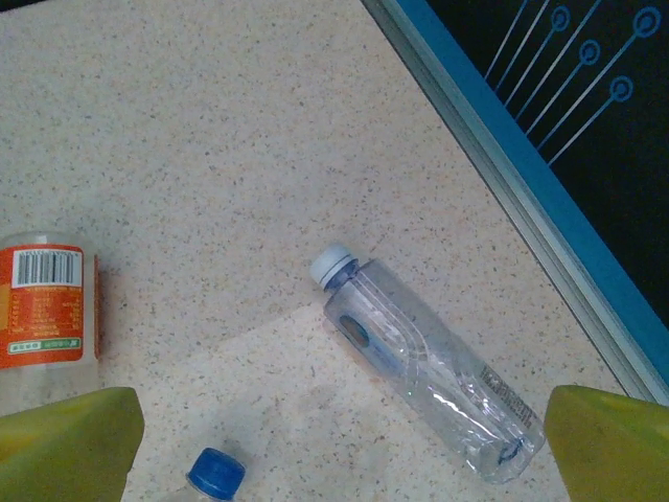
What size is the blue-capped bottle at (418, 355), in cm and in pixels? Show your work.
Actual size ~ 17.9 cm
Edges: (320, 257), (527, 464)
Size in pixels = sqrt((527 - 320)**2 + (464 - 257)**2) = 293 px
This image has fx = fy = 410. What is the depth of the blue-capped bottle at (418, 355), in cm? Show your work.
Distance from the camera = focal length * actual size / size in pixels = 410 * 17.9 / 293 = 25.0 cm
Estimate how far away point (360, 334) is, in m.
0.268
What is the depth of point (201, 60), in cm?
39.5
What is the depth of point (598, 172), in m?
0.326
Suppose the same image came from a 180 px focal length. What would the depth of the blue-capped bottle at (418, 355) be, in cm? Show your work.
Distance from the camera = focal length * actual size / size in pixels = 180 * 17.9 / 293 = 11.0 cm
